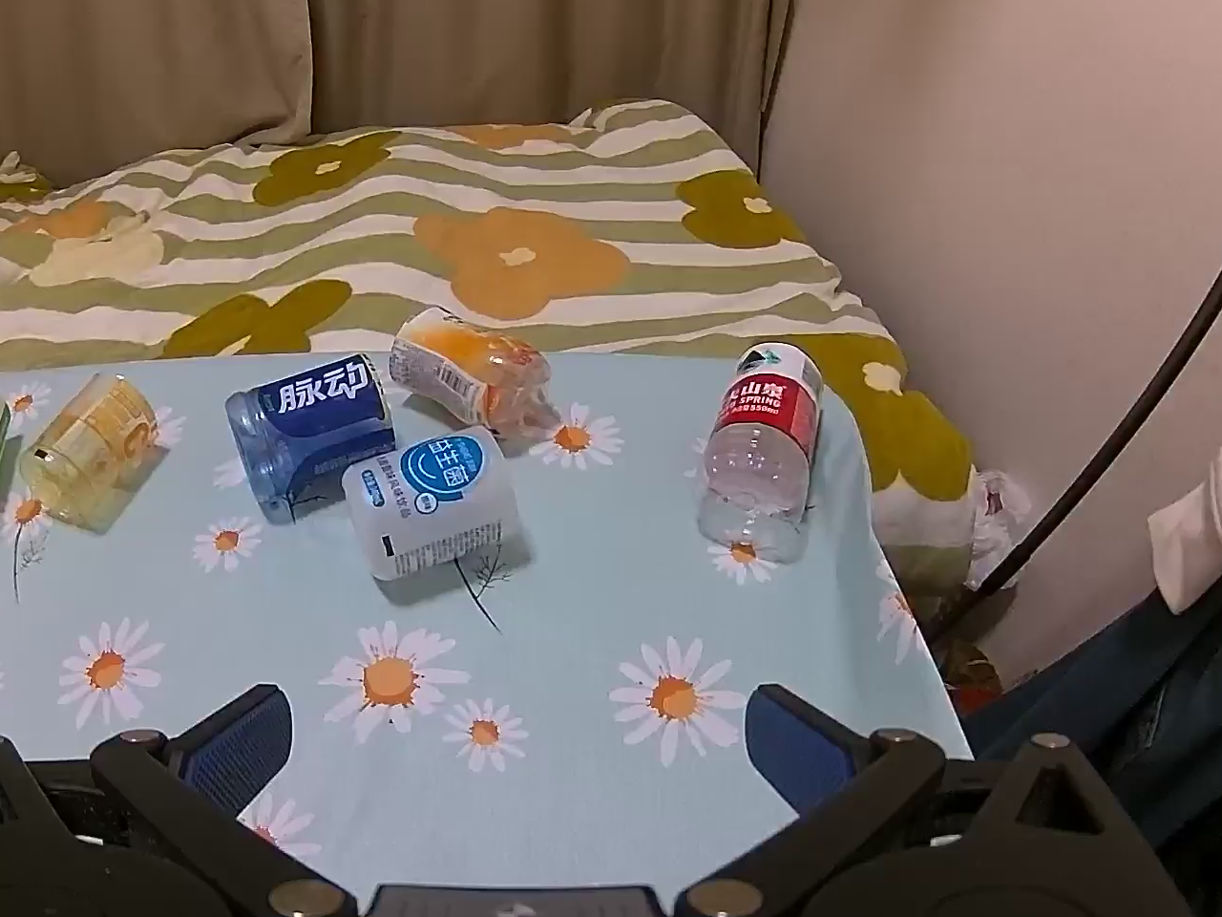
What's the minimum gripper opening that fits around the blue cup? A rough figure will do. 3 in
